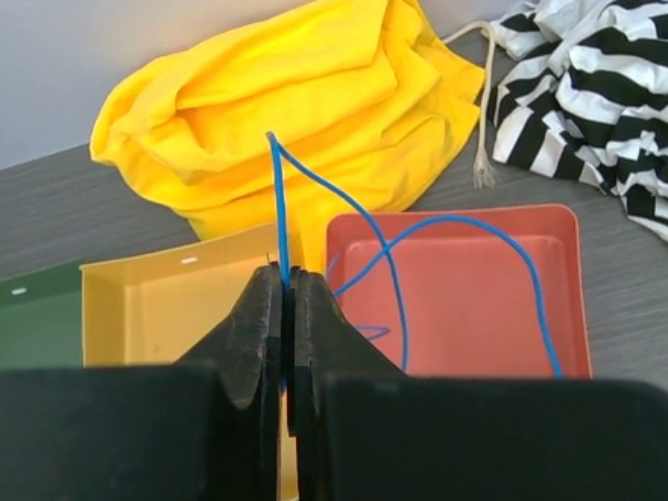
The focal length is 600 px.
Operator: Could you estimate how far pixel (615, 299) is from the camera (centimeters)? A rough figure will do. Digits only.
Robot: 46
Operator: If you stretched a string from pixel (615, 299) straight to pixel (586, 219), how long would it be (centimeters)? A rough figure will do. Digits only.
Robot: 7
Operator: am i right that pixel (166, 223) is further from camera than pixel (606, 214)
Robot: yep
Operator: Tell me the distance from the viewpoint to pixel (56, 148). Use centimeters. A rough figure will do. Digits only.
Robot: 63
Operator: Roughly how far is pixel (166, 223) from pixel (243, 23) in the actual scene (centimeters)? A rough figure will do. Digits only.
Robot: 20
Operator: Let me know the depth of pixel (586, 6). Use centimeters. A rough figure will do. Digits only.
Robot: 47
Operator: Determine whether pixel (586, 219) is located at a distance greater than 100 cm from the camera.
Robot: nope
